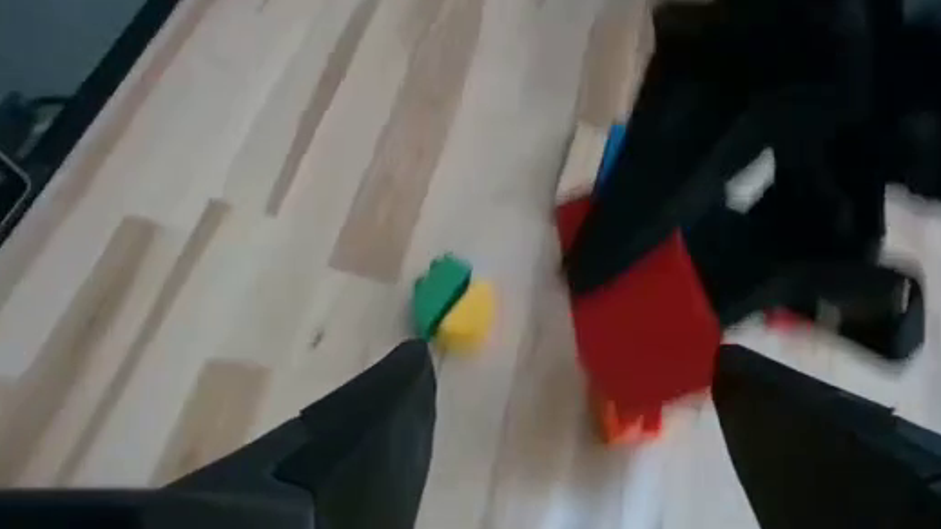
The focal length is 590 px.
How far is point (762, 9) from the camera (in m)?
0.136
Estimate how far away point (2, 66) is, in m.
0.364
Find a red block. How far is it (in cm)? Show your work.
Pixel: (648, 332)
Opposite edges: (581, 358), (708, 303)
Span in the image = √((708 − 581)² + (358 − 303)²) = 138 px
Real span ≈ 3.2 cm
Depth = focal length × real span / span in the image = 590 × 3.2 / 138 = 13.7 cm
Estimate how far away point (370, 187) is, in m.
0.416
